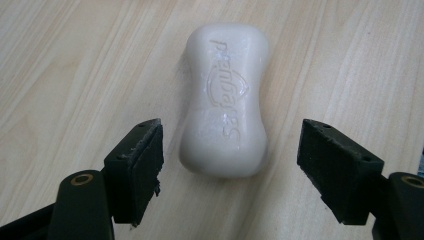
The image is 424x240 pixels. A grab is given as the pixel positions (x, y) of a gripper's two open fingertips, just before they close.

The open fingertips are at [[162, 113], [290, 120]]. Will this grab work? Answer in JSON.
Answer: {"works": true}

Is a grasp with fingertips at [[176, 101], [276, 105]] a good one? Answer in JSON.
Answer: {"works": true}

